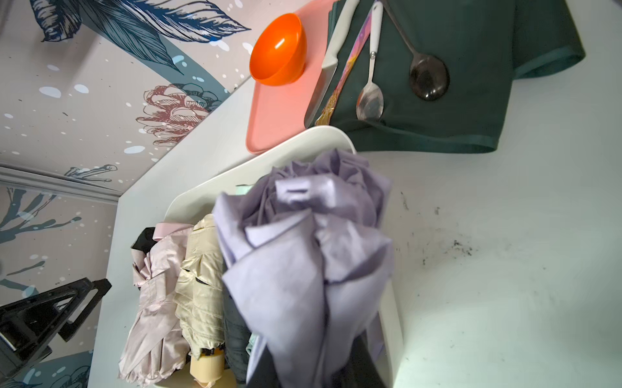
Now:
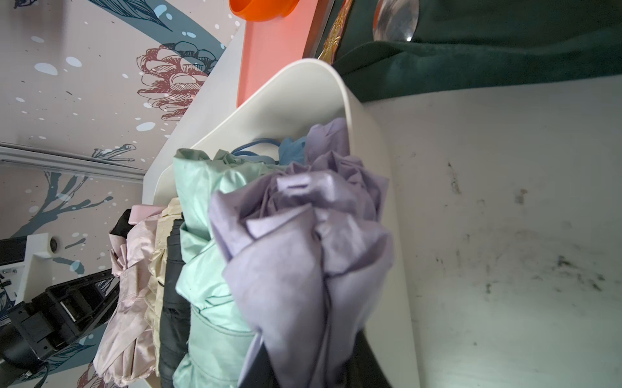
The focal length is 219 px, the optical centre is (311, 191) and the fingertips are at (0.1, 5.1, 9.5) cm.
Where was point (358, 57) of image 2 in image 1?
[348, 125]
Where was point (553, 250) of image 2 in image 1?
[452, 237]
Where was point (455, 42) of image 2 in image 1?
[403, 128]
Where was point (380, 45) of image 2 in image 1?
[361, 122]
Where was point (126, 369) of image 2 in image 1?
[155, 366]
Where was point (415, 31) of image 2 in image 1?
[381, 115]
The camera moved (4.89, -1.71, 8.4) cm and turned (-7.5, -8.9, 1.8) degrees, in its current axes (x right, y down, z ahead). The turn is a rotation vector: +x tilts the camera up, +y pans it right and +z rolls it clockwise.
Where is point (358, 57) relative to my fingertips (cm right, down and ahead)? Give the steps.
In image 1: (348, 125)
Lens distortion: small
Corrected for the turn = (348, 125) rotated by (7.5, 8.9, -1.8) degrees = (384, 87)
Disparity in y = 87 - 57 = 30 px
Pixels from centre = 87 - 191 = -104 px
Depth = (focal length · move down - pixels from centre · move ahead) / disparity = (219 · (-1.71) - (-104) · 8.4) / 30 = (-374.49 - (-873.6)) / 30 = 499.11 / 30 = 16.6 cm
Right of the camera ≈ 3.6 cm
Down from the camera ≈ -9.5 cm
Offset = (right, down, depth) - fingertips = (3.6, -9.5, 16.6) - (0.1, 5.1, 9.5) = (3.5, -14.6, 7.1) cm
Between the fingers? no
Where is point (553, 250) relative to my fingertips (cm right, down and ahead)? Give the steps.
In image 1: (452, 237)
Lens distortion: small
Corrected for the turn = (452, 237) rotated by (7.5, 8.9, -1.8) degrees = (504, 206)
Disparity in x = 504 - 553 = -49 px
Pixels from centre = 504 - 311 = 193 px
Depth = (focal length · move right - pixels from centre · move ahead) / disparity = (219 · 4.89 - 193 · 8.4) / (-49) = (1070.91 - 1621.2) / (-49) = -550.29 / (-49) = 11.2 cm
Right of the camera ≈ 12.4 cm
Down from the camera ≈ 2.8 cm
Offset = (right, down, depth) - fingertips = (12.4, 2.8, 11.2) - (0.1, 5.1, 9.5) = (12.3, -2.3, 1.7) cm
Between the fingers? no
